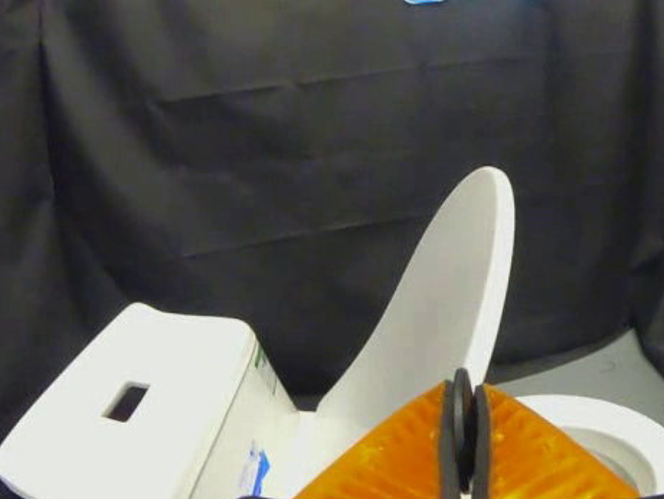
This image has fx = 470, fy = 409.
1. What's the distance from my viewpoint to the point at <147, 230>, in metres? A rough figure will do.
roughly 1.06 m
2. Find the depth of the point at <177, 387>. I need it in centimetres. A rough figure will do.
roughly 43 cm
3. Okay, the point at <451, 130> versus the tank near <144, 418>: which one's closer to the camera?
the tank near <144, 418>
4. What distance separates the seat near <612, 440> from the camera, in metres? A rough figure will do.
roughly 0.42 m
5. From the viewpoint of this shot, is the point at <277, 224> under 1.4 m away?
yes
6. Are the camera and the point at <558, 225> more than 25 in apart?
yes
